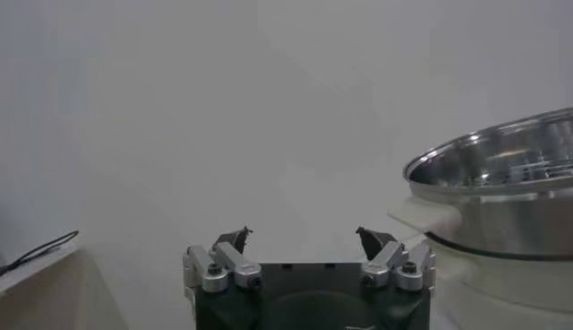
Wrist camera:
3D distance between point 146,277 and point 493,288 (centimetres) = 63.8
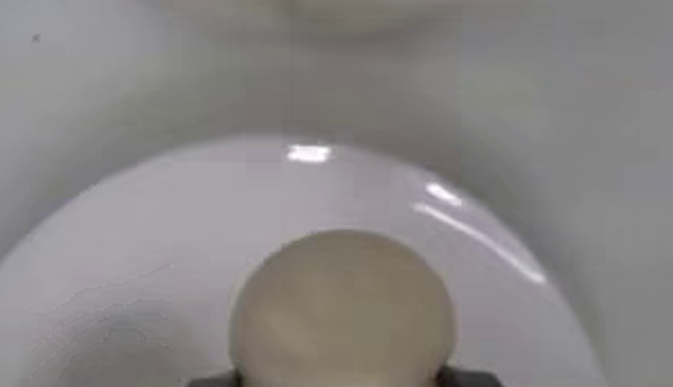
3D distance between point 503,1 and point 356,199 (centimetres) = 13.8
